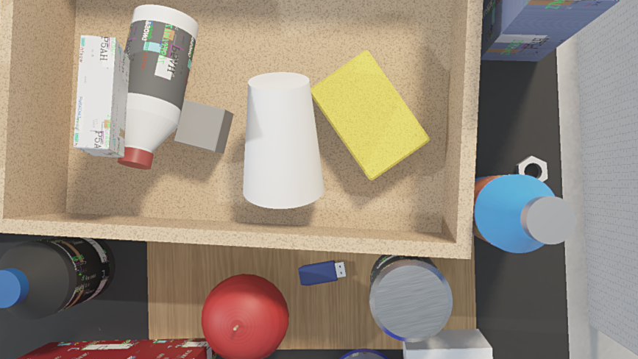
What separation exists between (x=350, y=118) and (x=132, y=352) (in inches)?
11.66

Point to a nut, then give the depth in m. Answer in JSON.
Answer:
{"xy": [536, 162], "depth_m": 0.634}

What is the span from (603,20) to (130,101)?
3.611 ft

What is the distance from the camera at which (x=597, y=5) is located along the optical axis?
0.45m

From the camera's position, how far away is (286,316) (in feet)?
2.03

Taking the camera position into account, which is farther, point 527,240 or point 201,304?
point 201,304

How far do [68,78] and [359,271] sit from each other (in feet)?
1.14

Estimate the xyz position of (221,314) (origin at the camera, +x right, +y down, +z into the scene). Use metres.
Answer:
(-0.086, 0.120, 0.595)

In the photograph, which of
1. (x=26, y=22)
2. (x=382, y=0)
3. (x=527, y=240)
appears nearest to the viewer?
(x=527, y=240)

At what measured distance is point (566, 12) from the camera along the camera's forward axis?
0.47 metres

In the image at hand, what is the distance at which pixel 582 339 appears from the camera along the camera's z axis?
153.3 cm

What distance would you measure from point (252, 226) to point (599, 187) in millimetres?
1041

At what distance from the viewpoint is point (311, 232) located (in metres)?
0.58

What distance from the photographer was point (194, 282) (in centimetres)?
67.1

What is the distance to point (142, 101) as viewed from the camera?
1.931ft

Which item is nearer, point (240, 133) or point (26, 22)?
point (26, 22)

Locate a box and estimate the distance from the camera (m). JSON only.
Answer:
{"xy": [101, 97], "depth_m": 0.516}

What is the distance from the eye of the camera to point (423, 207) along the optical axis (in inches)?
25.62

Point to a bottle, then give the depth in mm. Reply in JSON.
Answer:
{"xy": [155, 79], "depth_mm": 595}

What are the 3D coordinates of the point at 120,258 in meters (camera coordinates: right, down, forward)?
(-0.201, 0.080, 0.679)

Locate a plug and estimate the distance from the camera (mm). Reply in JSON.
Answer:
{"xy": [321, 272], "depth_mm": 651}
